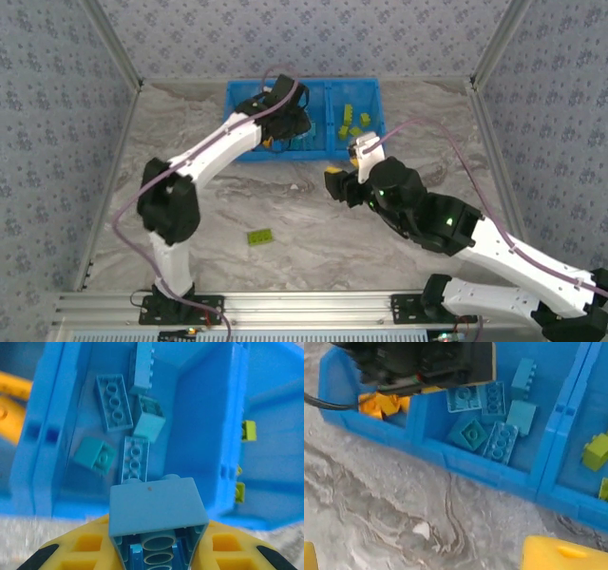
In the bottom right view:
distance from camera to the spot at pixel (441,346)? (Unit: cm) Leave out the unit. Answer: 24.8
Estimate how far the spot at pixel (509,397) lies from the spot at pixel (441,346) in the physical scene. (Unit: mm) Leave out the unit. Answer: 303
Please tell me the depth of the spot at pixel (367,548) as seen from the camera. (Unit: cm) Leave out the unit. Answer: 42.1
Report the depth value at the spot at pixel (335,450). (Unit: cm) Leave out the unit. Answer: 50.4
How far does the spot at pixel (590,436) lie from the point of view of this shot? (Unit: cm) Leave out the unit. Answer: 49.4
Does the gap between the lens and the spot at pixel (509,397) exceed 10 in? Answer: yes
